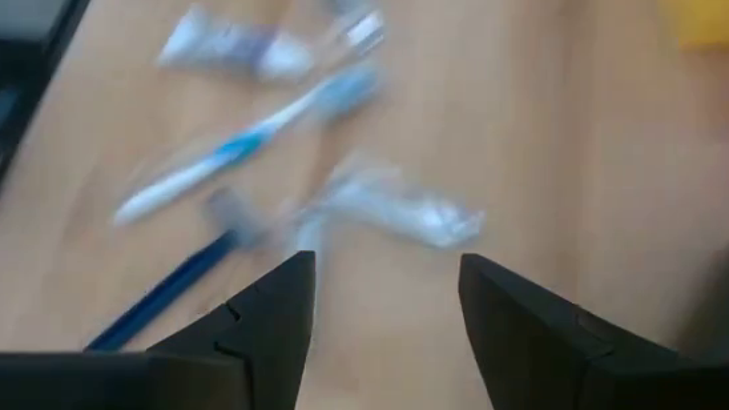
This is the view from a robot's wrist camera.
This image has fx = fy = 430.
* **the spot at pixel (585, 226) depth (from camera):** 21.4 centimeters.
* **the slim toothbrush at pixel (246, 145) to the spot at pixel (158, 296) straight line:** 9.1 centimeters.
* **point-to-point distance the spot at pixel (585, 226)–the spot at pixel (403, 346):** 10.7 centimeters.
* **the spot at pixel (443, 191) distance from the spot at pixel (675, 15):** 16.7 centimeters.
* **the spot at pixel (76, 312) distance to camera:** 23.0 centimeters.
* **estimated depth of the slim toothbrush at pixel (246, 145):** 24.0 centimeters.
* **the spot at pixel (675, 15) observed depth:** 24.2 centimeters.
